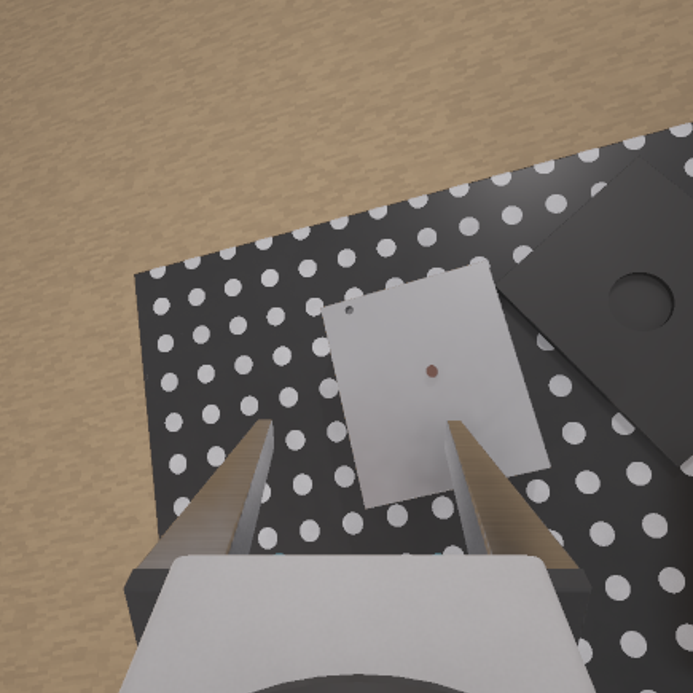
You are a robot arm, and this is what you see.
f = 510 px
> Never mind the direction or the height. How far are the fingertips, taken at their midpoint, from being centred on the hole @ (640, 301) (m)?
about 0.21 metres
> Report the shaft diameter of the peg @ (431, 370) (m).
about 0.01 metres
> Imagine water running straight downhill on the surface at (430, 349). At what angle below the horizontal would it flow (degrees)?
about 0 degrees
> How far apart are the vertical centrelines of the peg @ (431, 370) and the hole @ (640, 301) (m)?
about 0.18 metres
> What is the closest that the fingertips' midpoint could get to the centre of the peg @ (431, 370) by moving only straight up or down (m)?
about 0.04 metres
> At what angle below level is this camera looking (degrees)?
about 74 degrees
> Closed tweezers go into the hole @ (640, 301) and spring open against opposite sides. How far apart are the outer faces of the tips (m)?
about 0.05 metres
